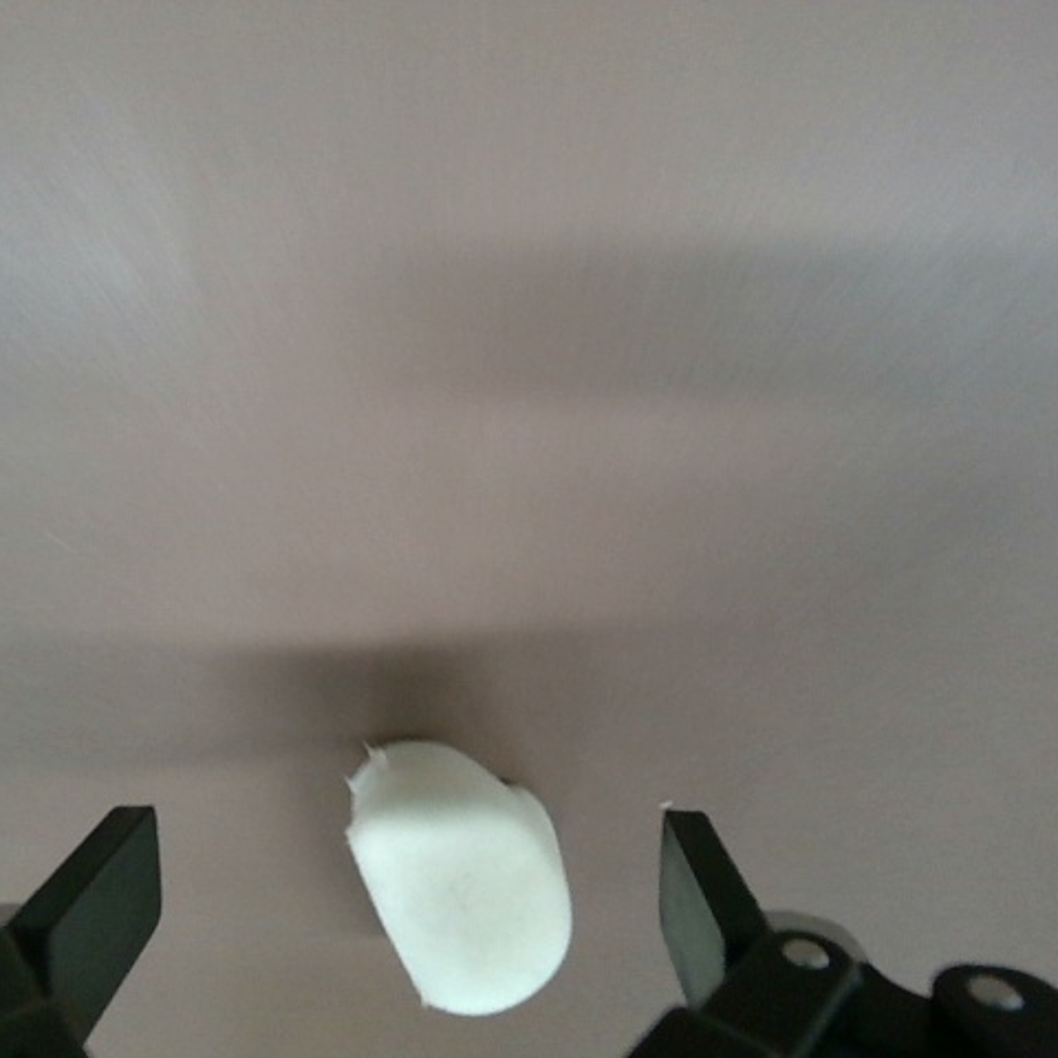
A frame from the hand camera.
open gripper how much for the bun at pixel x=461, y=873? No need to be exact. Roughly 4 centimeters
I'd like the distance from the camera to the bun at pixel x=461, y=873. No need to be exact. Roughly 18 centimeters
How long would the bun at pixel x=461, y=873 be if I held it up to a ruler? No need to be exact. Roughly 6 centimeters
